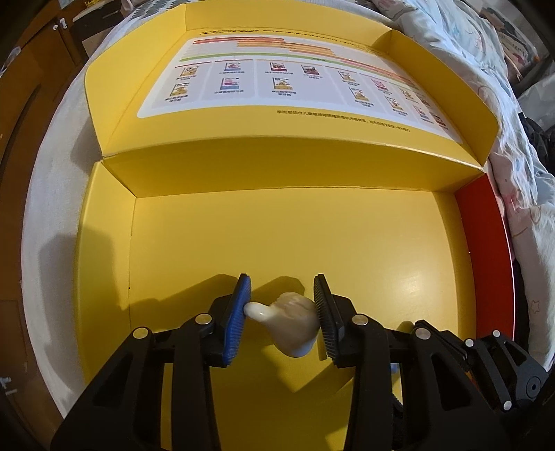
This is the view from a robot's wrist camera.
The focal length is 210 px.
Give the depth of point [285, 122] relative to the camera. 4.3 inches
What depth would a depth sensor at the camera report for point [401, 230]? 6.1 inches
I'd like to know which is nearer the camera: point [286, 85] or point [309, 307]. point [309, 307]
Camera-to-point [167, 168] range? 4.5 inches
